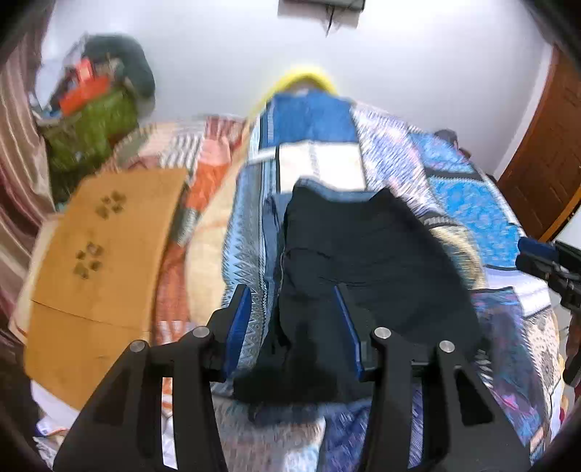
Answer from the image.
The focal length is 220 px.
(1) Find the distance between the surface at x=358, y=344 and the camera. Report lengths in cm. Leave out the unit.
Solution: 7.0
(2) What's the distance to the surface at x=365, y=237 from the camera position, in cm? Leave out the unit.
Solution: 24.0
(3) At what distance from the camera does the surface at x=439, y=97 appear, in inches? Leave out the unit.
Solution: 40.2
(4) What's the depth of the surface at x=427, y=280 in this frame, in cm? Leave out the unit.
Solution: 19.9
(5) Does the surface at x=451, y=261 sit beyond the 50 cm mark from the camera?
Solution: No.
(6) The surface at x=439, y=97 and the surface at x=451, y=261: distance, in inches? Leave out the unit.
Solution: 58.1
